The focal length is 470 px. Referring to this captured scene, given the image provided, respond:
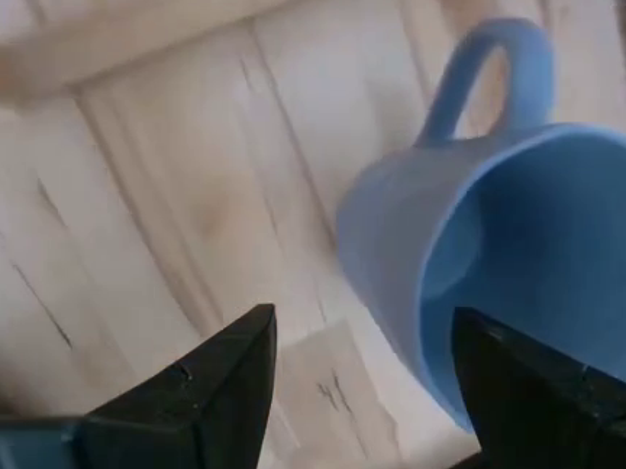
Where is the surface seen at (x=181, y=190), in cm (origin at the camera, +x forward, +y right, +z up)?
(19.1, -5.2, 1.8)

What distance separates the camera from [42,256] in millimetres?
182

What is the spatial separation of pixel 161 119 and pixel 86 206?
0.04m

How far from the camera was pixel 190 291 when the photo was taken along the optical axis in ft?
0.65

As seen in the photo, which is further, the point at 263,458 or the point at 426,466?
the point at 426,466

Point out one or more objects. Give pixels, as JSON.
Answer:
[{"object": "grey-blue mug", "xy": [533, 229]}]

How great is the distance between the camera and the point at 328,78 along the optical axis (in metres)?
0.20

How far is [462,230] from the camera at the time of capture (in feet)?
0.68

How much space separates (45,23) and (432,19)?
154mm

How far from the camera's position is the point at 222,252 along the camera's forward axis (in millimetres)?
199

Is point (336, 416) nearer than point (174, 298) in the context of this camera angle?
No

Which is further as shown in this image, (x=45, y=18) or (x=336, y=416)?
(x=336, y=416)

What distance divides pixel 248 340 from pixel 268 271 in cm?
12.1

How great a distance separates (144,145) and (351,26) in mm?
98

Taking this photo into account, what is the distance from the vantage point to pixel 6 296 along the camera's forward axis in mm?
180

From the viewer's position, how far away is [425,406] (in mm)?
239

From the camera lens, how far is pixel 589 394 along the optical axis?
2.52 inches

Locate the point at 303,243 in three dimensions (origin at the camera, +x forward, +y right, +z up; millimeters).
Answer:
(209, -4, -4)
